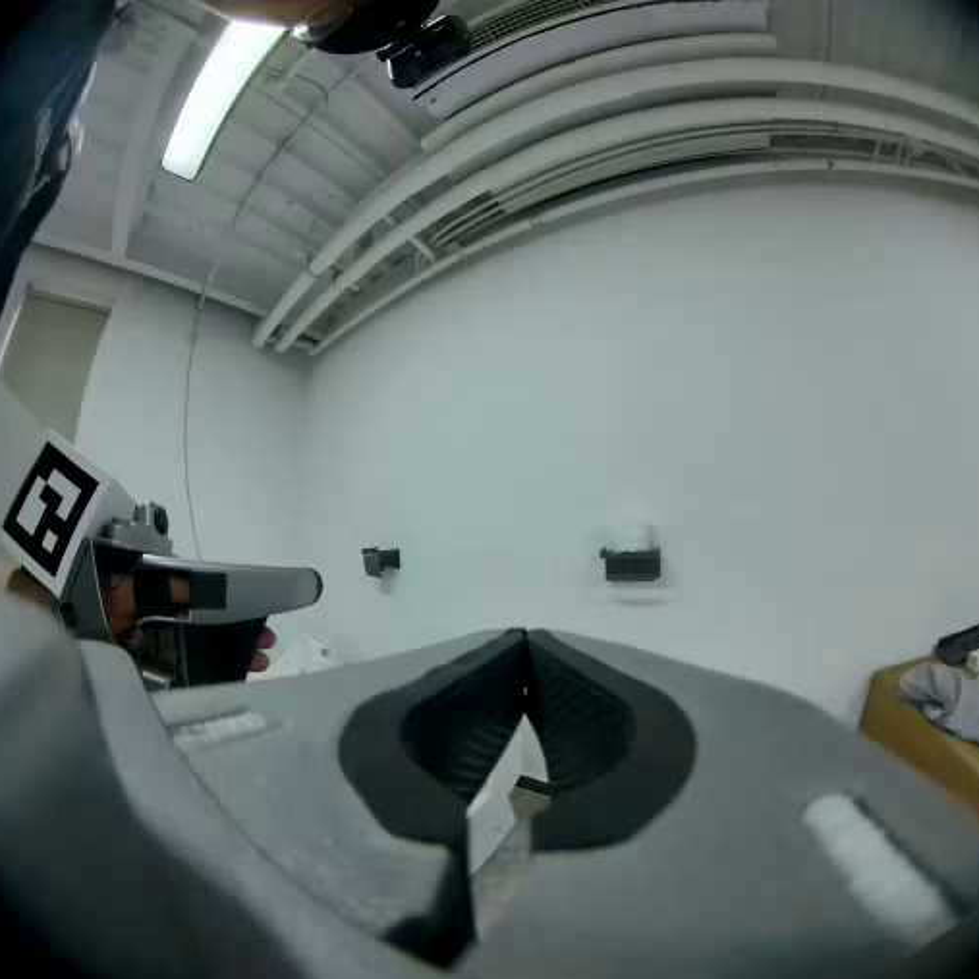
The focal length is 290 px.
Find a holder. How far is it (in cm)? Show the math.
Position in the image: (630, 566)
Edges: (605, 565), (661, 565)
Apparent size = 661 - 605 = 56 px
Actual size ~ 16.6 cm
Distance = focal length * actual size / apparent size = 290 * 16.6 / 56 = 86.0 cm
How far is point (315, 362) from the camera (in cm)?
206.2
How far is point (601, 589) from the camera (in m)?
0.89
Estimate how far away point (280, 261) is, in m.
1.38
